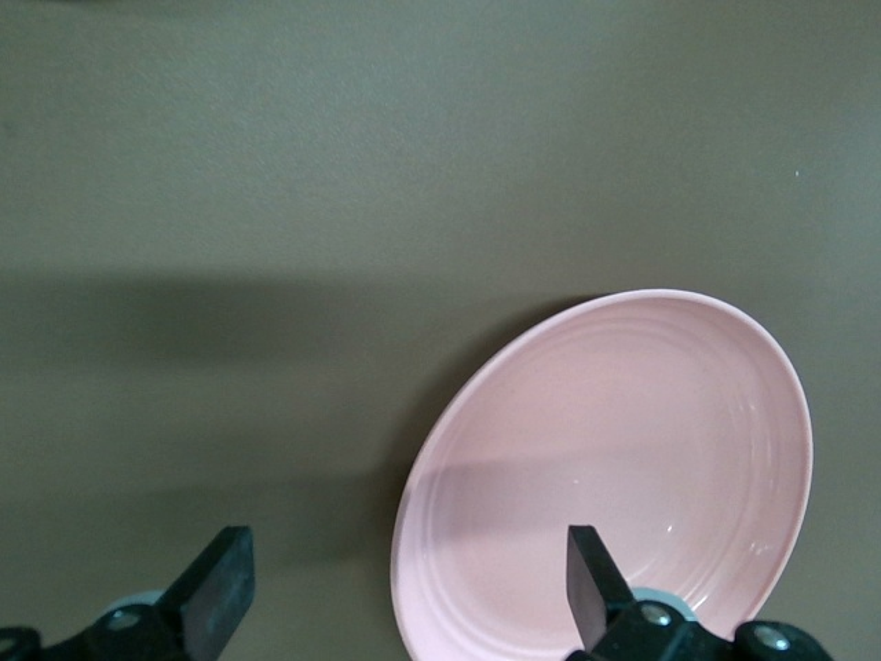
Could you tell me how far to the left or right the pink plate located at column 643, row 416 is from the fingers?
a: 3.9in to the left
b: 3.9in to the right
-> b
how far ahead of the gripper tips is the pink plate located at column 643, row 416 along its axis
a: 1.7in
b: 3.0in
-> b
In the image, to point at the pink plate located at column 643, row 416, up or down for the end effector?
a: down
b: up
-> b
